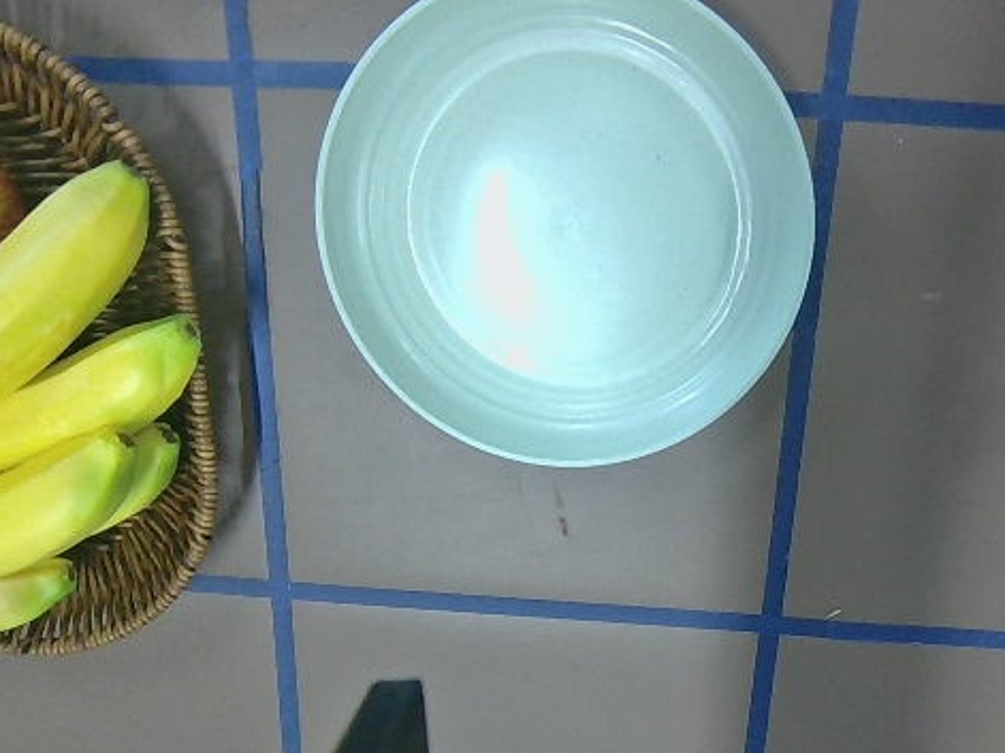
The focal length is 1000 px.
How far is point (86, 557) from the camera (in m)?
0.461
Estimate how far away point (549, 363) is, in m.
0.428
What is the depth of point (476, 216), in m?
0.409
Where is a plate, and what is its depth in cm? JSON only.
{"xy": [566, 218], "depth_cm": 40.9}
